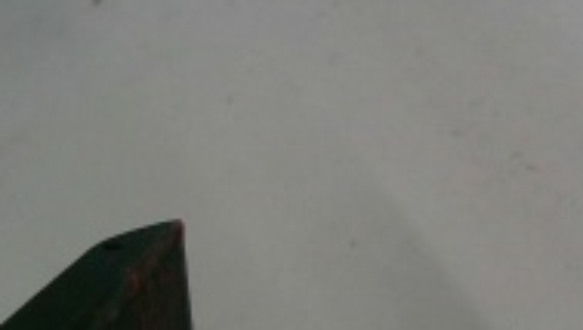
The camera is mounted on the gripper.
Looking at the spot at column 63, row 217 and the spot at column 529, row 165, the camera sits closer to the spot at column 529, row 165.
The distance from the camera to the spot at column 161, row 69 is 28.7 centimeters.
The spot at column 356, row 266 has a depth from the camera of 24.0 centimeters.
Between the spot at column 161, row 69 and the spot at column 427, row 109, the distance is 11.0 centimeters.
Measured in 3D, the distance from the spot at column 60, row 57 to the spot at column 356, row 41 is 12.5 centimeters.
